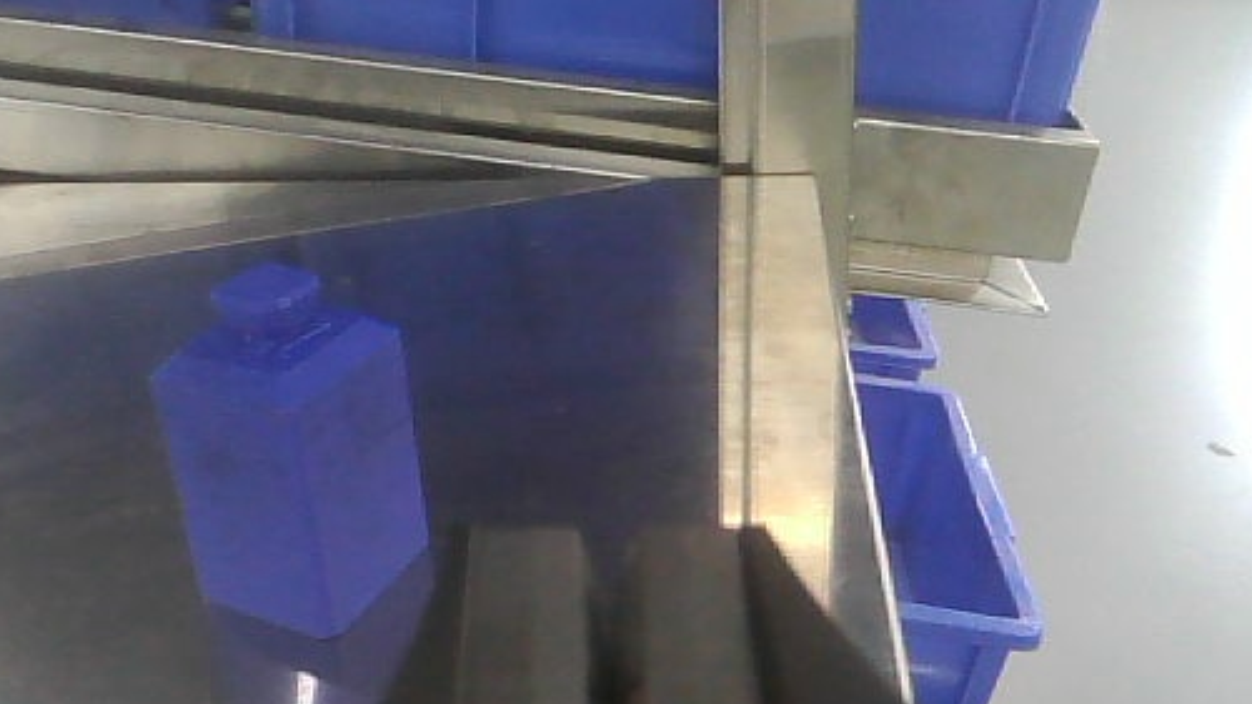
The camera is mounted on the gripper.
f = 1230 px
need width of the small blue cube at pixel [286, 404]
0.060 m

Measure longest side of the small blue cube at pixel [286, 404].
0.093 m

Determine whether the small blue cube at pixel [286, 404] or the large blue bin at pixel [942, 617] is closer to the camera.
The small blue cube

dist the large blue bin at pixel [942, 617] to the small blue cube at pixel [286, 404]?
0.785 m

